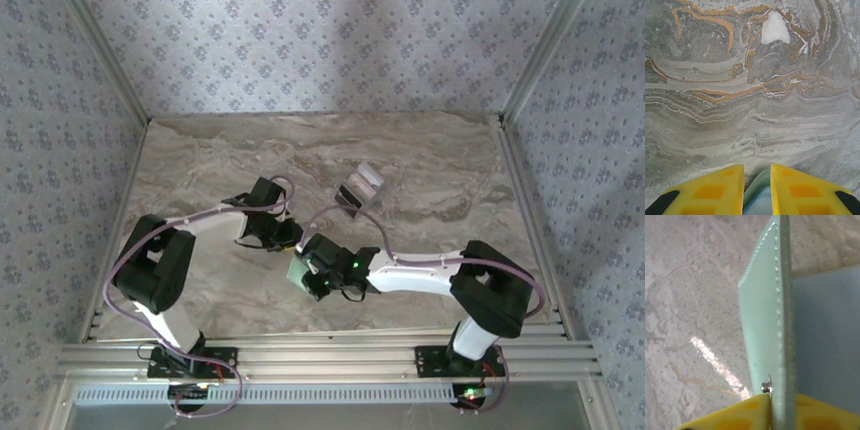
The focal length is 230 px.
Query: Work out how much the end effector should move sideways and vertically to point at the card holder at pixel [838, 341]. In m, please.
Result: right: 0.03 / up: 0.01
Query: How far does the hand have to reach forward to get level with the card holder at pixel [838, 341] (m)?
Result: 0.04
